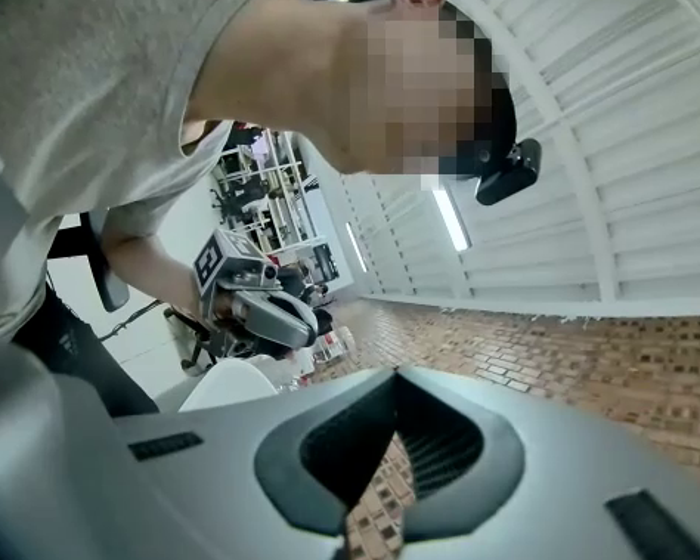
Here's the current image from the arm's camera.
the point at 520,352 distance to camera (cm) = 107
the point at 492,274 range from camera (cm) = 213
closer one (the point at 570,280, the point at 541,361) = point at 541,361
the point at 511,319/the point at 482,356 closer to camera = point at 482,356
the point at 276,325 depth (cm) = 24
